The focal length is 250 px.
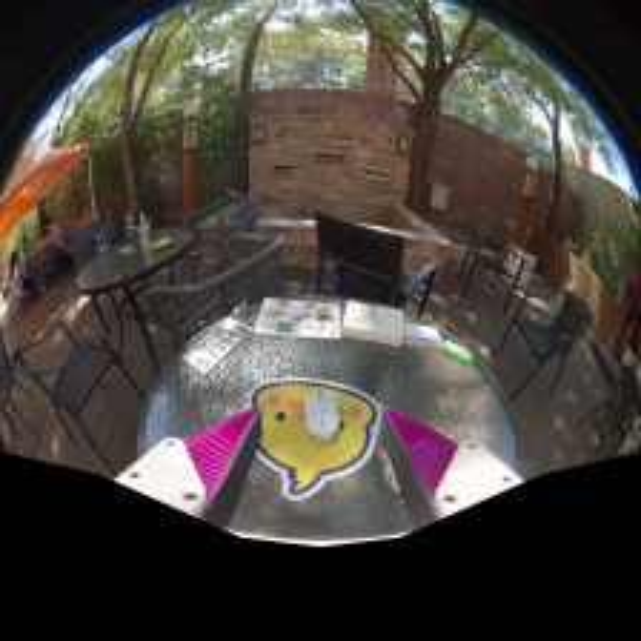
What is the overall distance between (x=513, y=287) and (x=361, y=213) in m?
2.541

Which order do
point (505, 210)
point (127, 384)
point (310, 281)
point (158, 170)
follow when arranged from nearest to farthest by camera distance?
point (127, 384)
point (310, 281)
point (158, 170)
point (505, 210)

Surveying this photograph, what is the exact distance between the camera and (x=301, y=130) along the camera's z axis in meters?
3.063

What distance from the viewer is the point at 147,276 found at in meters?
0.886

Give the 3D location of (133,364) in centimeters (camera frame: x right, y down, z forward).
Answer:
(-126.2, 30.4, 130.5)

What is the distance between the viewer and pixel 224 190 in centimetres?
311.4

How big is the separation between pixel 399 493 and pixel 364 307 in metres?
0.466

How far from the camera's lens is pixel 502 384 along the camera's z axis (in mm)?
1399

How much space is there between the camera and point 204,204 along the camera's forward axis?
3.147 metres

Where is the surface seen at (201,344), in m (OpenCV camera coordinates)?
(-0.278, 0.059, 0.536)

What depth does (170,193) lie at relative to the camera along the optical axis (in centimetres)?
316.1

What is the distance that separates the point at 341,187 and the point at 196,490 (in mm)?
4243

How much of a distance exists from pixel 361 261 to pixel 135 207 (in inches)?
165.60

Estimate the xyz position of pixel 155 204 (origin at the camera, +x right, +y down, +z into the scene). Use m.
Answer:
(-2.833, -1.975, 3.245)

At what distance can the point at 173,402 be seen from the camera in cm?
40.6

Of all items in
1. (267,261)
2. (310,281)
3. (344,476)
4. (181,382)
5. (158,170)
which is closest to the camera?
(344,476)

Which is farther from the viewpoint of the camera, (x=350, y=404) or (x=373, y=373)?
(x=373, y=373)

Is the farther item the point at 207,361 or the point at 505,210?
the point at 505,210

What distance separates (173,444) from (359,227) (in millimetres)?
1040

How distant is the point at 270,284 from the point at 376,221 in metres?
3.177

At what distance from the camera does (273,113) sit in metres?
2.944

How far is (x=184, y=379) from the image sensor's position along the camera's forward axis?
454mm

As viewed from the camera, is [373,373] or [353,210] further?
[353,210]
